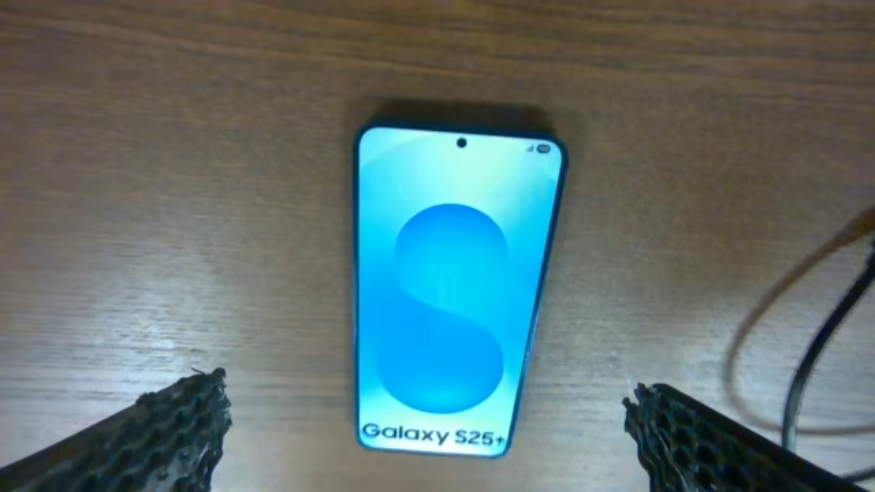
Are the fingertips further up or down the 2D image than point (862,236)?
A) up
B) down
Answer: B) down
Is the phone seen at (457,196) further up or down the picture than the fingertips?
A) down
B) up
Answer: B) up
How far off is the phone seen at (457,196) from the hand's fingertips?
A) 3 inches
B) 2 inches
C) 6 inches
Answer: A) 3 inches
